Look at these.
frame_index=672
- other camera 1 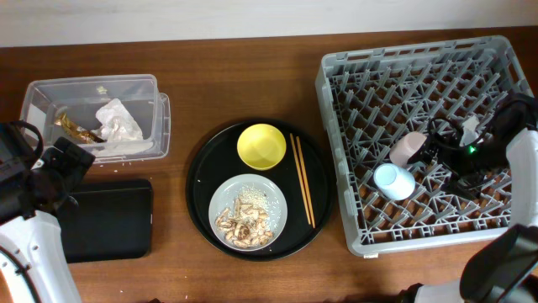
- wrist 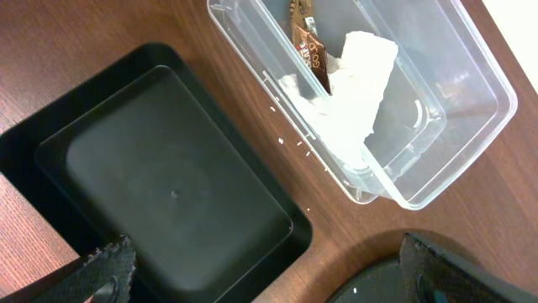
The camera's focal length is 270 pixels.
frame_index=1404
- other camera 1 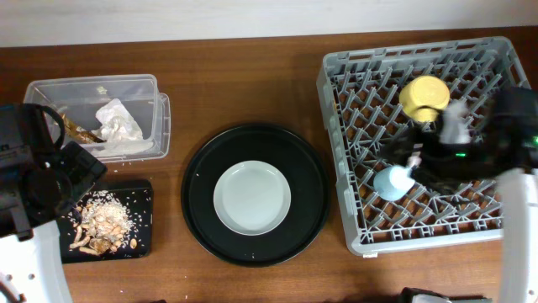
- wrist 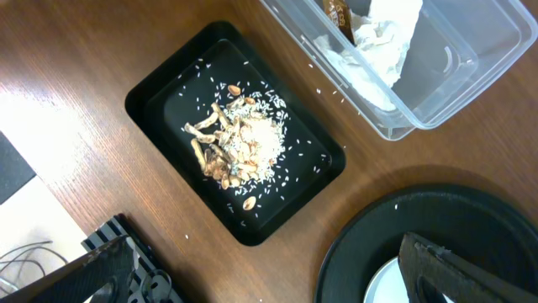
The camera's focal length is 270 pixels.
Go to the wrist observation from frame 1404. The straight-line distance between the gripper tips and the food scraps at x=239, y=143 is 315 millimetres.
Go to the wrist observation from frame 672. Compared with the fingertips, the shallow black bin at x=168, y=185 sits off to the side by 113 millimetres left.
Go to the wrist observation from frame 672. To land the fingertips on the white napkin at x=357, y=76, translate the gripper 107 millimetres right, 9 millimetres up and 269 millimetres forward.
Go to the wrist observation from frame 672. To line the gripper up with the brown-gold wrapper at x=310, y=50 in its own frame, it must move 40 millimetres up.
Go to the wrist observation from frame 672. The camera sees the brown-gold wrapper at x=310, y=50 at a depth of 306 millimetres.
